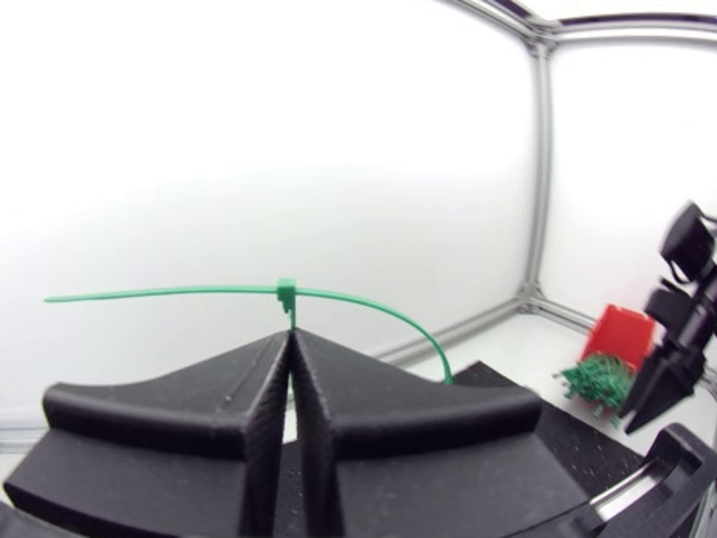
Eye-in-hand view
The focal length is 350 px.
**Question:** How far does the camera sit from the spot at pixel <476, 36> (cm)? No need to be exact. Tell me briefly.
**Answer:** Depth: 63 cm.

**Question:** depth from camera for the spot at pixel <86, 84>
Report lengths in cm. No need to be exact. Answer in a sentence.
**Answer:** I'd say 29 cm.

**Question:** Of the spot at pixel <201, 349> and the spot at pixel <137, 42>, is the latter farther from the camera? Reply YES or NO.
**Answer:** NO.

